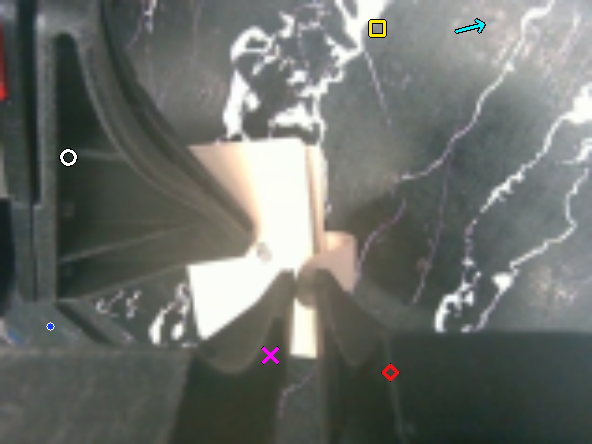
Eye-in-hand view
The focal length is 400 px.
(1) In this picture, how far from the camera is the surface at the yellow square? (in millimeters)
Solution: 156 mm
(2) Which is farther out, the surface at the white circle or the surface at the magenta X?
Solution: the surface at the white circle
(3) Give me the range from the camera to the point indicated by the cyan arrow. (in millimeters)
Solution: 140 mm
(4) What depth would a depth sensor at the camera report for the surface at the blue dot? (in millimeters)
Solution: 324 mm
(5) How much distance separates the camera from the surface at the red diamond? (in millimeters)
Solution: 37 mm
